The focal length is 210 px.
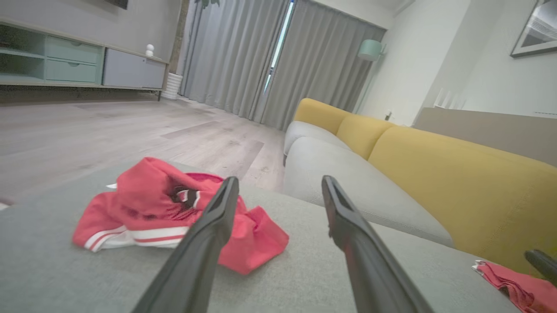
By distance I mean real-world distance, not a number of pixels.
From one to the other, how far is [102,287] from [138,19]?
3072 mm

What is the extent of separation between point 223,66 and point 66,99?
2274 mm

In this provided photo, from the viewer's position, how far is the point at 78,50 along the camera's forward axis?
1456 mm

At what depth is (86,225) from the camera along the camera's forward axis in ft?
0.722

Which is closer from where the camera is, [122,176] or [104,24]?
[122,176]

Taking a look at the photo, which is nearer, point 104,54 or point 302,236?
point 302,236

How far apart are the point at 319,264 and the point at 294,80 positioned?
3.564 m

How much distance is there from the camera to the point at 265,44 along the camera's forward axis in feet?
10.992

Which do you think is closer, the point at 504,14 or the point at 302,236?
the point at 302,236

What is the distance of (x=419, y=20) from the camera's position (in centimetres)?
227.0

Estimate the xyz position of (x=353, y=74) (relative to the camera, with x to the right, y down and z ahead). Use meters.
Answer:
(1.213, -1.497, 3.429)

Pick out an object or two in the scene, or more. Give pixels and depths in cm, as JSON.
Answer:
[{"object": "garment", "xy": [148, 209], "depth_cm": 21.9}, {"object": "yellow backrest", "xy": [435, 173], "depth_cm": 96.1}]

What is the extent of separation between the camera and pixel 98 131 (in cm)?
131.6

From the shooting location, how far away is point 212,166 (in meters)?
1.393

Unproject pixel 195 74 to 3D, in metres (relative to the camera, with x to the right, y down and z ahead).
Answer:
(-1.374, -1.533, 3.490)

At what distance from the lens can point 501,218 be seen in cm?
64.0

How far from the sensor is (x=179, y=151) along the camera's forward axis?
4.717 feet

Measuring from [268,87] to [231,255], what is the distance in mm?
3629
